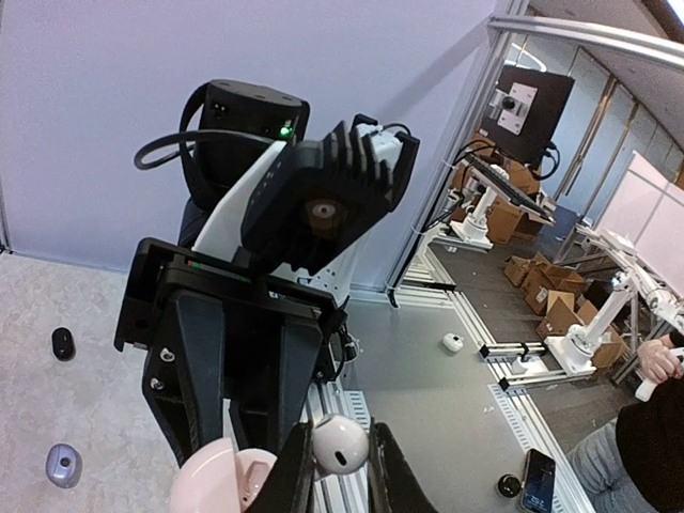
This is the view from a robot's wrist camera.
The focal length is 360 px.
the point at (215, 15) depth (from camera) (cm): 52.8
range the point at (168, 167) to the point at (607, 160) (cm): 572.8
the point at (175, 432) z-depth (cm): 12.3
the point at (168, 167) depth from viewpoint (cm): 66.6
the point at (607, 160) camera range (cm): 425.9
